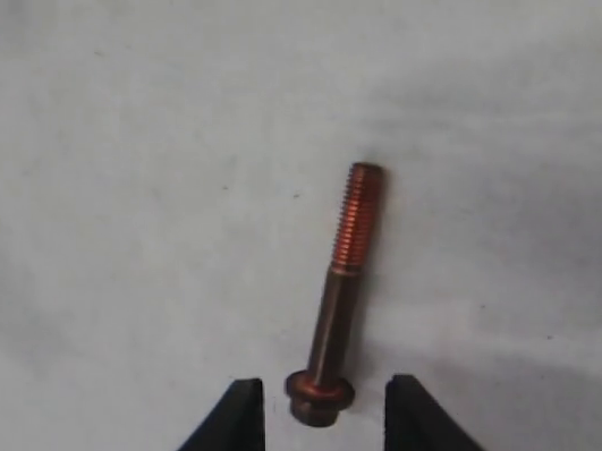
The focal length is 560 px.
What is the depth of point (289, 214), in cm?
15.4
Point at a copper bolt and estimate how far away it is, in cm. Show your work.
Pixel: (340, 286)
Edges: (309, 425), (384, 172)
Size in the image = √((384 − 309)² + (425 − 172)²) = 264 px
True size ≈ 7.1 cm
Depth = focal length × true size ÷ size in the image = 560 × 7.1 ÷ 264 = 15.1 cm
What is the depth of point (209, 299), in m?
0.17
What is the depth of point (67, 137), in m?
0.17
